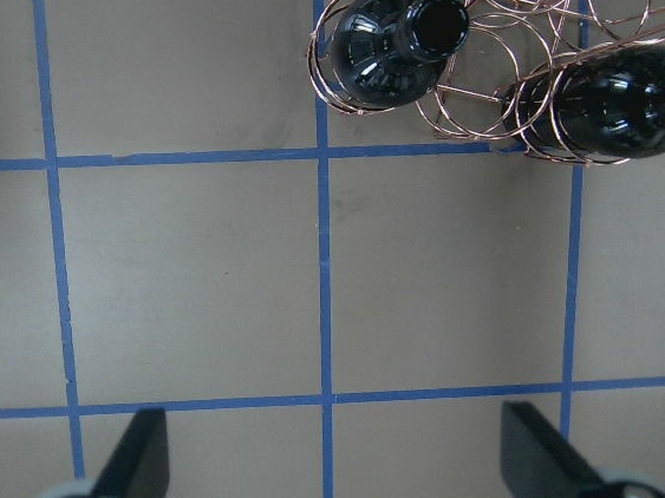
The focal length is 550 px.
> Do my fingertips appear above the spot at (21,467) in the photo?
yes
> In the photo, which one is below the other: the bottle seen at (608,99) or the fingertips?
the fingertips
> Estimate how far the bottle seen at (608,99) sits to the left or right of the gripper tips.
19.4 centimeters right
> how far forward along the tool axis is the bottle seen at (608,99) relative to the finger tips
around 20.9 centimeters
